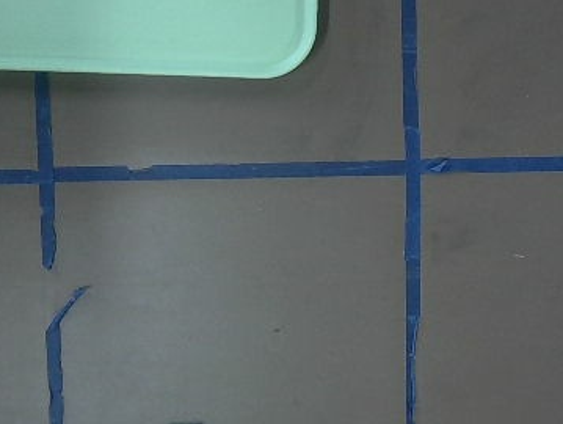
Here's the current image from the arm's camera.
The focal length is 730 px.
Input: At what distance from the camera does the spot at (560,181) appear?
Output: Approx. 18.7 inches
Input: Give me the depth of the spot at (14,84).
Output: Approx. 19.7 inches
Input: How far back from the lens is the spot at (530,58)?
Output: Approx. 18.3 inches
Input: Distance of the spot at (83,16) from the lens?
Output: Approx. 19.2 inches
Input: So how far away from us is the spot at (535,280) in this picture?
Output: Approx. 19.1 inches
